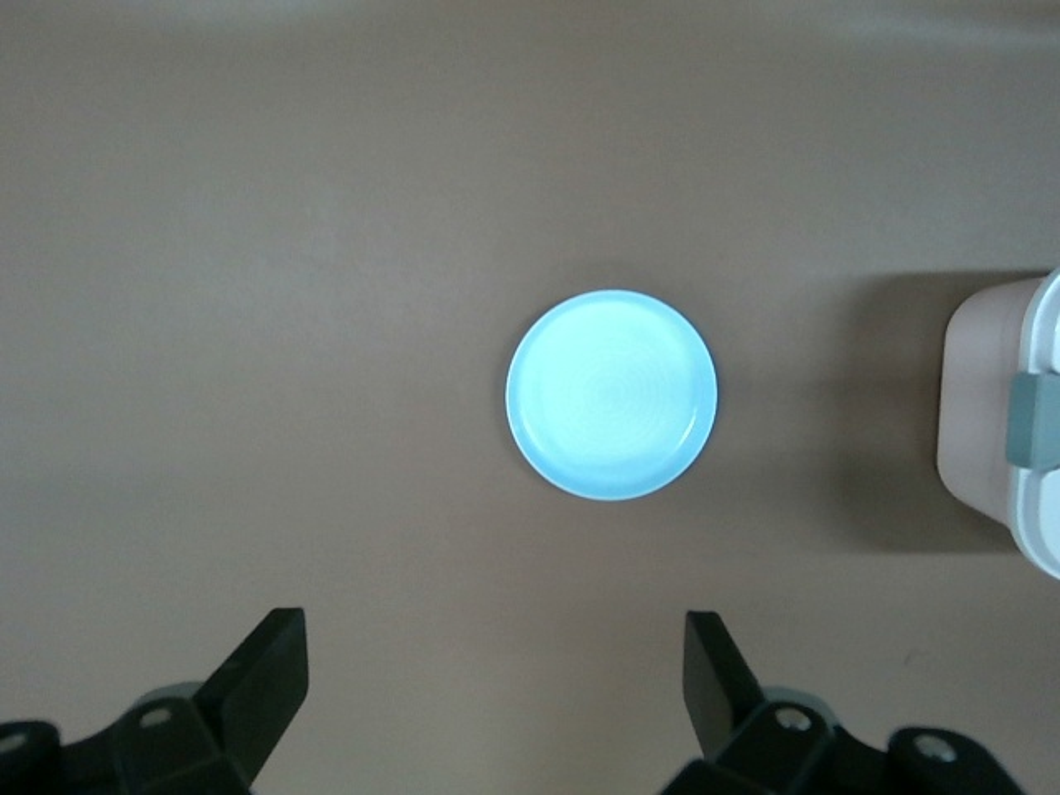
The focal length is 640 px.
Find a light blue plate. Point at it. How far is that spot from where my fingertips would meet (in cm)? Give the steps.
Where the fingertips would meet: pixel (494, 647), depth ≈ 16.4 cm
Light blue plate: pixel (611, 396), depth ≈ 57.9 cm
Ahead = object depth - fingertip depth = 57.9 - 16.4 = 41.5 cm
Right of the fingertips ≈ 7.9 cm
Down from the fingertips ≈ -6.9 cm
Straight-line distance = √(ahead² + right² + down²) = √(41.5² + 7.9² + (-6.9)²) = 42.8 cm
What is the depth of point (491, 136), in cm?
56.0
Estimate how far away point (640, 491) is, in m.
0.579
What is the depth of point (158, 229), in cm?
57.5
